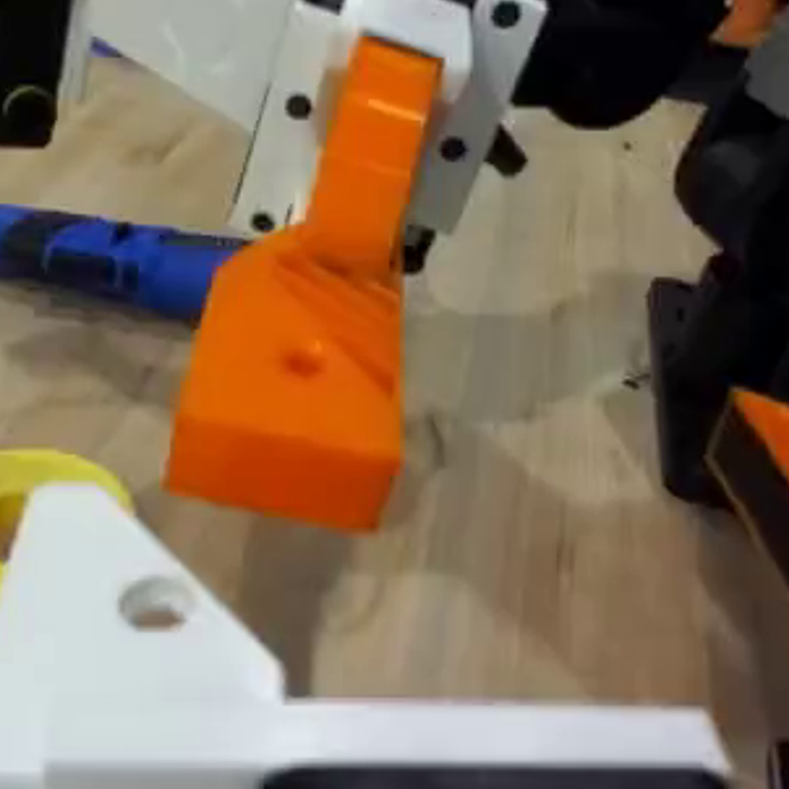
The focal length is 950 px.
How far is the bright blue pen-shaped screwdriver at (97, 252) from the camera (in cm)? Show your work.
True span ~ 4.1 cm
Edge pixels: (91, 296), (102, 219)
Span in the image = sqrt((102 - 91)**2 + (296 - 219)**2) = 78 px
Distance = focal length * true span / span in the image = 950 * 4.1 / 78 = 49.9 cm
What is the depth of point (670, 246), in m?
0.631
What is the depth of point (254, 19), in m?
0.310
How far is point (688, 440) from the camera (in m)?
0.438
